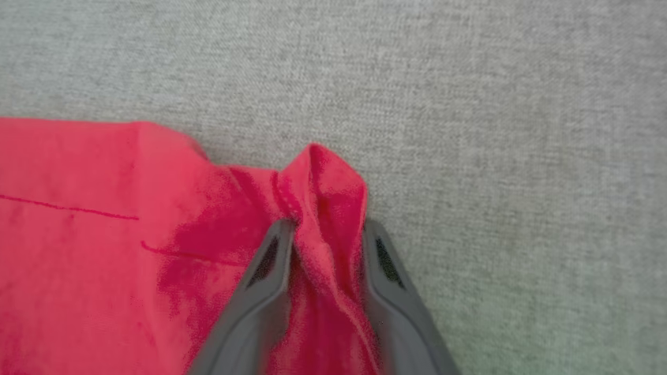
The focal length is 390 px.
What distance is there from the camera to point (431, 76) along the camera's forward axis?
0.357 ft

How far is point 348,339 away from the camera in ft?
0.28

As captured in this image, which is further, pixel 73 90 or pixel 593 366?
pixel 73 90

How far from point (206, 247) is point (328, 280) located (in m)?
0.03

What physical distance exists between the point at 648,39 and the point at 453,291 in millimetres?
84

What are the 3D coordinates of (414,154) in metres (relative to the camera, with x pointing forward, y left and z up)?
(0.104, -0.022, 0.009)

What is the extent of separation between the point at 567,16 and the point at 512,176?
0.05 metres

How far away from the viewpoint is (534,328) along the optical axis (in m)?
0.09

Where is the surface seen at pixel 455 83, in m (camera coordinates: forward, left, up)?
(0.107, -0.034, 0.029)

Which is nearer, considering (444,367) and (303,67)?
(444,367)

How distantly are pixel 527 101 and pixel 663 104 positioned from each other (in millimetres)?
32

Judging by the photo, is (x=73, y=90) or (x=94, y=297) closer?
(x=94, y=297)

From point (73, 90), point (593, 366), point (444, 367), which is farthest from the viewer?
point (73, 90)

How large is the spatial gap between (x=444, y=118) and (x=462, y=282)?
43 millimetres

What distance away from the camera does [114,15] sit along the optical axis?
14.2 centimetres

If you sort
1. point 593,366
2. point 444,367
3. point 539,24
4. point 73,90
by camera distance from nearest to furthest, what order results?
point 444,367
point 593,366
point 539,24
point 73,90

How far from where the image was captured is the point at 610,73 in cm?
9.9

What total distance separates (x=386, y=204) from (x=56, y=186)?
0.10 metres

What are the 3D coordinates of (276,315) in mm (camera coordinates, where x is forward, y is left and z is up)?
(74, 11, -24)

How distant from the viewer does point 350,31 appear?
11.8 centimetres

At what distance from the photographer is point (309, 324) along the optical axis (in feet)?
0.29

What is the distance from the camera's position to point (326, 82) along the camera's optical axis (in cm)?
11.5

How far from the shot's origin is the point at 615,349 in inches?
3.34
